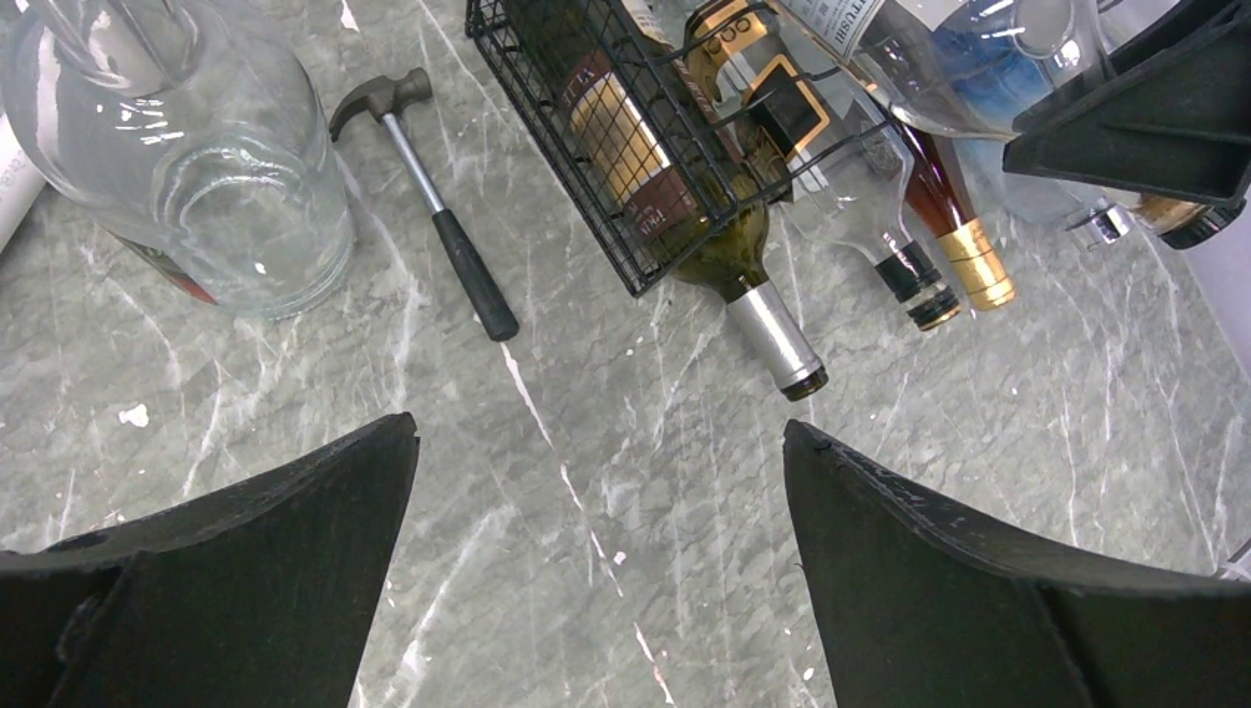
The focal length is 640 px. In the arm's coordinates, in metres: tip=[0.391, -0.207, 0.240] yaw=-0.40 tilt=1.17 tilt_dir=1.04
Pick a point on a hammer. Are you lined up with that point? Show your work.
Hammer: at (384, 95)
Where the gripper would land if lowered vertically: (491, 485)
Gap right in the image ≈ -0.078 m
Gap up in the image ≈ 0.213 m
Image right, in the arm's axes = (cos(yaw), sin(yaw)) = (cos(-0.40), sin(-0.40)) = (0.921, -0.389)
Image up, in the arm's axes = (-sin(yaw), cos(yaw)) = (0.389, 0.921)
Move = gap right × image right + gap up × image up = -0.078 × (0.921, -0.389) + 0.213 × (0.389, 0.921) = (0.011, 0.227) m
New position = tip + move = (0.391, -0.207) + (0.011, 0.227) = (0.402, 0.020) m
Length of the move = √(0.011² + 0.227²) = 0.227 m
Lined up (within 0.02 m)? 0.227 ≥ 0.02, so no
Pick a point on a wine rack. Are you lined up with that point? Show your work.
Wine rack: at (688, 139)
Where the gripper would land if lowered vertically: (491, 485)
Gap right in the image ≈ 0.081 m
Gap up in the image ≈ 0.179 m
Image right, in the arm's axes = (cos(yaw), sin(yaw)) = (cos(-0.40), sin(-0.40)) = (0.921, -0.389)
Image up, in the arm's axes = (-sin(yaw), cos(yaw)) = (0.389, 0.921)
Move = gap right × image right + gap up × image up = 0.081 × (0.921, -0.389) + 0.179 × (0.389, 0.921) = (0.144, 0.133) m
New position = tip + move = (0.391, -0.207) + (0.144, 0.133) = (0.535, -0.074) m
Length of the move = √(0.144² + 0.133²) = 0.196 m
Lined up (within 0.02 m)? 0.196 ≥ 0.02, so no
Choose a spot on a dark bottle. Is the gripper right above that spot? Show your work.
Dark bottle: at (940, 202)
Where the gripper would land if lowered vertically: (491, 485)
Gap right in the image ≈ 0.285 m
Gap up in the image ≈ 0.196 m
Image right, in the arm's axes = (cos(yaw), sin(yaw)) = (cos(-0.40), sin(-0.40)) = (0.921, -0.389)
Image up, in the arm's axes = (-sin(yaw), cos(yaw)) = (0.389, 0.921)
Move = gap right × image right + gap up × image up = 0.285 × (0.921, -0.389) + 0.196 × (0.389, 0.921) = (0.339, 0.070) m
New position = tip + move = (0.391, -0.207) + (0.339, 0.070) = (0.730, -0.137) m
Length of the move = √(0.339² + 0.070²) = 0.346 m
Lined up (within 0.02 m)? 0.346 ≥ 0.02, so no
